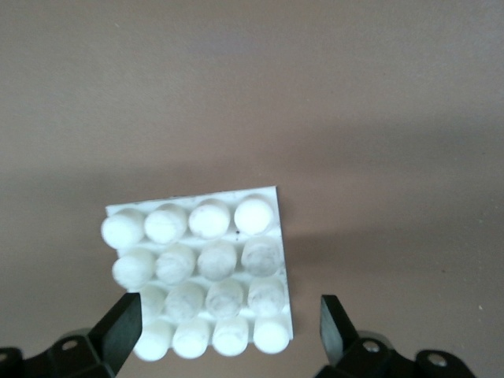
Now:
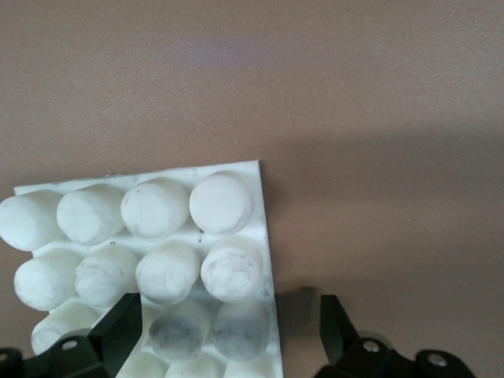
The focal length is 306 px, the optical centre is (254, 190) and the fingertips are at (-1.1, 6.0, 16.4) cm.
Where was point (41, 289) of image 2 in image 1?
[133, 275]
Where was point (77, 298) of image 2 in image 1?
[155, 281]
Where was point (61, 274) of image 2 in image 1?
[146, 264]
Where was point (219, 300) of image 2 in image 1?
[253, 277]
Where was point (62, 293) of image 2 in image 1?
[146, 277]
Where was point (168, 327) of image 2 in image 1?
[220, 296]
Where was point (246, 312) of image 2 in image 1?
[271, 284]
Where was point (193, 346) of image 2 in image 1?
[236, 308]
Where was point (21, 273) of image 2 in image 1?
[119, 265]
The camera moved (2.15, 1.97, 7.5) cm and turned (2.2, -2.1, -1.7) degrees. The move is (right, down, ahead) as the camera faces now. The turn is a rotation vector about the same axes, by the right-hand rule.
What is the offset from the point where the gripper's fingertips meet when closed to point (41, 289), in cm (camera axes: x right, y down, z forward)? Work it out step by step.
In image 1: (133, 275)
Lens distortion: small
With the camera's turn undone = (133, 275) rotated by (-2.2, 2.1, 1.7) degrees = (142, 283)
Parallax in x = 142 − 41 = 101 px
Pixels from centre = 142 − 254 = -112 px
Depth = (focal length × move right − pixels from centre × move ahead) ÷ parallax = (306 × 2.15 − (-112) × 7.5) ÷ 101 = (657.9 − (-840)) ÷ 101 = 1497.9 ÷ 101 = 14.8 cm
Right of the camera = (x − centre x) × depth ÷ focal length = (41 − 254) × 14.8 ÷ 306 = -10.3 cm
Down from the camera = (y − centre y) × depth ÷ focal length = (289 − 190) × 14.8 ÷ 306 = 4.8 cm
Offset = (right, down, depth) − fingertips = (-10.3, 4.8, 14.8) − (-1.1, 6.0, 16.4) = (-9.2, -1.2, -1.6) cm
Is that point where the fingertips would close? no
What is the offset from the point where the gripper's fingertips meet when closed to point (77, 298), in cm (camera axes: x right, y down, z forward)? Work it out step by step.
In image 1: (155, 281)
Lens distortion: small
With the camera's turn undone = (155, 281) rotated by (-2.2, 2.1, 1.7) degrees = (163, 290)
Parallax in x = 163 − 77 = 86 px
Pixels from centre = 163 − 254 = -91 px
Depth = (focal length × move right − pixels from centre × move ahead) ÷ parallax = (306 × 2.15 − (-91) × 7.5) ÷ 86 = (657.9 − (-682.5)) ÷ 86 = 1340.4 ÷ 86 = 15.6 cm
Right of the camera = (x − centre x) × depth ÷ focal length = (77 − 254) × 15.6 ÷ 306 = -9.0 cm
Down from the camera = (y − centre y) × depth ÷ focal length = (298 − 190) × 15.6 ÷ 306 = 5.5 cm
Offset = (right, down, depth) − fingertips = (-9.0, 5.5, 15.6) − (-1.1, 6.0, 16.4) = (-7.9, -0.5, -0.8) cm
Is that point where the fingertips would close? no
